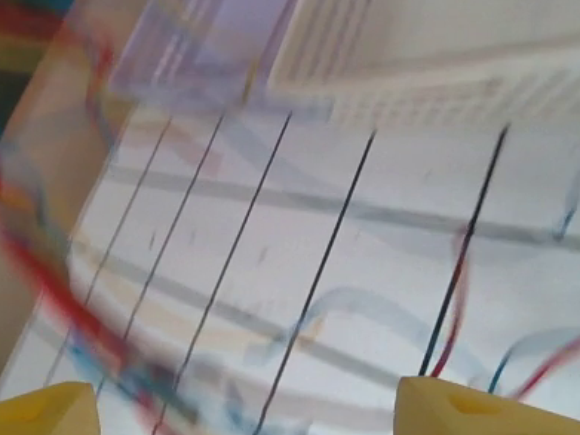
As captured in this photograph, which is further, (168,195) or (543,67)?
(168,195)

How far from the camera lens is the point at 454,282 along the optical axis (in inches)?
13.79

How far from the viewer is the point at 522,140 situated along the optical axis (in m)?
0.359

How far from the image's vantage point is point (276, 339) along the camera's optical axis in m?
0.421

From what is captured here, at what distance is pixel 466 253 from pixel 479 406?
28.1 cm

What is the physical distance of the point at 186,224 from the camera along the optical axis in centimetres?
55.1

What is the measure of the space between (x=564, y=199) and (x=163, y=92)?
0.386 m

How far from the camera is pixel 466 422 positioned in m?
0.077

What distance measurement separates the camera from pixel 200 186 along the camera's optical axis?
0.563 metres

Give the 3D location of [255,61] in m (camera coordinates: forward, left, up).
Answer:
(0.585, 0.035, 0.157)

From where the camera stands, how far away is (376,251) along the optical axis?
396mm

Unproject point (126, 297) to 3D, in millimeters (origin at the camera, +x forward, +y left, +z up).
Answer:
(567, 161, -79)

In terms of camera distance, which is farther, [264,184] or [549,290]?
[264,184]

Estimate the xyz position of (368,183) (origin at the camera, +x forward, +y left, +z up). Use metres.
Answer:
(0.424, -0.055, 0.025)

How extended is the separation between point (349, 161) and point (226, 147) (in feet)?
0.520

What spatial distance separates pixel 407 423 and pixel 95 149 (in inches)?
30.28

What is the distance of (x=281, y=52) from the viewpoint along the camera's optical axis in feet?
1.363

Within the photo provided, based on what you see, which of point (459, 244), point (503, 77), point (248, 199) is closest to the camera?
point (503, 77)

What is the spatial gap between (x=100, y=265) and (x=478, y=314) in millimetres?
429

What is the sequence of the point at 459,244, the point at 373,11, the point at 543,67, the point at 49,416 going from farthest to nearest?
1. the point at 373,11
2. the point at 459,244
3. the point at 543,67
4. the point at 49,416

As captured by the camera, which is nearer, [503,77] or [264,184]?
[503,77]

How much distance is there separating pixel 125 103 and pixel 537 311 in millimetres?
601

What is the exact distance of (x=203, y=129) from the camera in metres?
0.601
